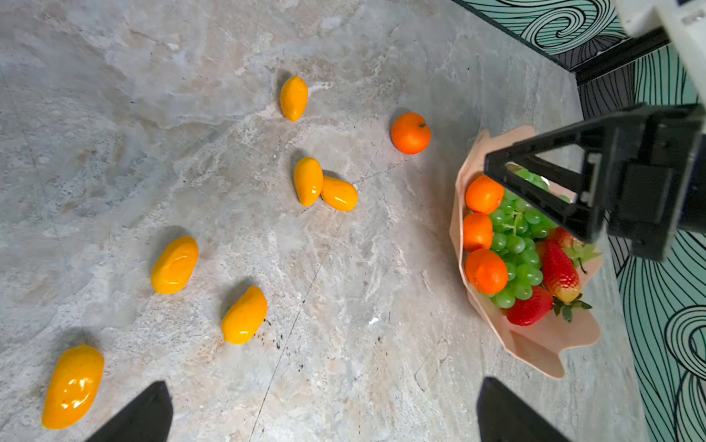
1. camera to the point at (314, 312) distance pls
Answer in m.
0.272 metres
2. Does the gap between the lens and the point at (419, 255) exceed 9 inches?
yes
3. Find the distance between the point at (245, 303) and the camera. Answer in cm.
22.5 centimetres
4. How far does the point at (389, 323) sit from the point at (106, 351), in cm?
22.5 centimetres
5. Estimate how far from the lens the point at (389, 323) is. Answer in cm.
31.4 centimetres
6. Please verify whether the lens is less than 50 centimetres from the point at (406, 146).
yes
